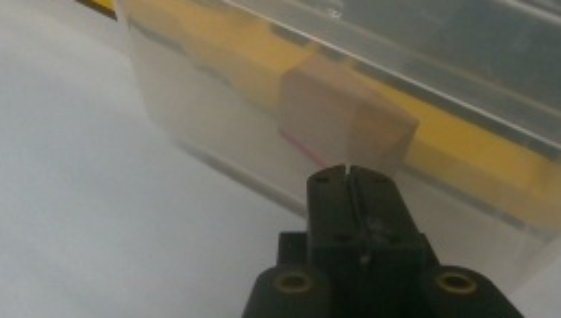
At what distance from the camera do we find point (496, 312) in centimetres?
6.3

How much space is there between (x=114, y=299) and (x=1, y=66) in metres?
0.115

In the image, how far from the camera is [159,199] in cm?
15.9

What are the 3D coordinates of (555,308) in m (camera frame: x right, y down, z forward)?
(0.085, 0.046, 0.139)

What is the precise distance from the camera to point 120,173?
16.5 centimetres

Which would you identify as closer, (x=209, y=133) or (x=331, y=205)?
(x=331, y=205)

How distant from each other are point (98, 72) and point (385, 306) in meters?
0.159

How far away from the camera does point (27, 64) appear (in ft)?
0.640

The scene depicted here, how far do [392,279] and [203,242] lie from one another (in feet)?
0.281

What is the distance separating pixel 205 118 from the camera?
153mm

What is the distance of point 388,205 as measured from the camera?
87mm

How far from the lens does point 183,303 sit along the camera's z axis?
5.40 inches

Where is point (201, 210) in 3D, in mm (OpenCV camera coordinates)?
(-26, 17, 157)

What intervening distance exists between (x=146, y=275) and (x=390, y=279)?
0.294ft

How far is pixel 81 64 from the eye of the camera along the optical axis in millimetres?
196

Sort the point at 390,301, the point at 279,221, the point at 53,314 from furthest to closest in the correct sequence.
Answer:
the point at 279,221 > the point at 53,314 > the point at 390,301

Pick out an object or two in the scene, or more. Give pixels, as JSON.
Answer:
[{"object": "clear drawer", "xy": [449, 64]}, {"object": "small brown block", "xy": [344, 118]}]

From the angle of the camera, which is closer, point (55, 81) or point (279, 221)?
point (279, 221)
